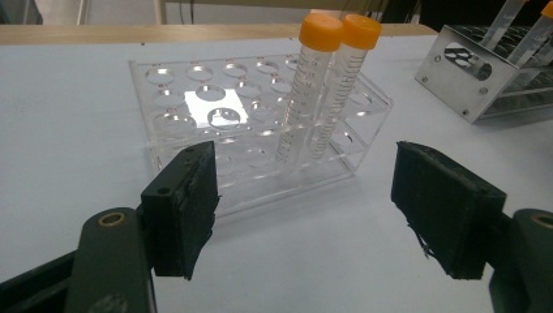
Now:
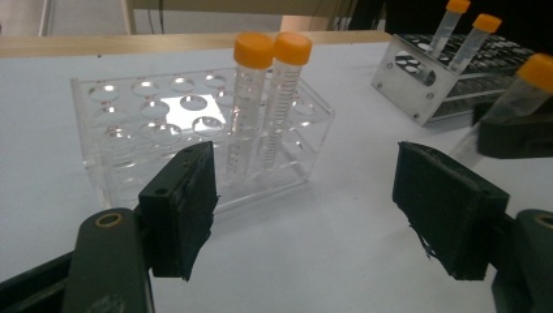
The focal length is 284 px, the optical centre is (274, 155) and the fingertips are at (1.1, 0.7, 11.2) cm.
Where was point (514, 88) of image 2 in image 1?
out of view
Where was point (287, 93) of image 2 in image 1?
[349, 80]
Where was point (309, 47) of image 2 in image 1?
[379, 30]
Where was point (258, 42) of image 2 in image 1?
[327, 23]
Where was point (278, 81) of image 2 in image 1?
[341, 67]
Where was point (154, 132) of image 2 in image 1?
[209, 117]
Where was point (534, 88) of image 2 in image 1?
out of view
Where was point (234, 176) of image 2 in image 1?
[282, 167]
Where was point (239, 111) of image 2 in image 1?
[295, 98]
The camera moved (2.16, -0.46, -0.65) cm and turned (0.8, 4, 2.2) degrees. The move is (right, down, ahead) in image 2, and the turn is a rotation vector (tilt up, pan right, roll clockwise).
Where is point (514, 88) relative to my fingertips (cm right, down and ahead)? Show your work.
In image 1: out of view, so can't triangulate
Depth ≈ 14.2 cm
Right of the camera = (x - centre x) * depth / focal length = (514 - 274) * 14.2 / 284 = 12.0 cm
Down from the camera = (y - centre y) * depth / focal length = (88 - 155) * 14.2 / 284 = -3.4 cm
Offset = (right, down, depth) - fingertips = (12.0, -3.4, 14.2) - (1.1, 0.7, 11.2) = (10.9, -4.1, 3.0) cm
Between the fingers? no
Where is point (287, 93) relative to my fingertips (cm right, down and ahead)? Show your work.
In image 1: (349, 80)
Lens distortion: small
Without the rotation = (349, 80) rotated by (-0.8, -4, -2.2) degrees = (325, 83)
Disparity in x = 325 - 287 = 38 px
Pixels from centre = 325 - 274 = 51 px
Depth = (focal length * move right - pixels from centre * move ahead) / disparity = (284 * 2.16 - 51 * (-0.65)) / 38 = (613.44 - (-33.15)) / 38 = 646.59 / 38 = 17.0 cm
Right of the camera = (x - centre x) * depth / focal length = (287 - 274) * 17.0 / 284 = 0.8 cm
Down from the camera = (y - centre y) * depth / focal length = (93 - 155) * 17.0 / 284 = -3.7 cm
Offset = (right, down, depth) - fingertips = (0.8, -3.7, 17.0) - (1.1, 0.7, 11.2) = (-0.3, -4.4, 5.8) cm
Between the fingers? no
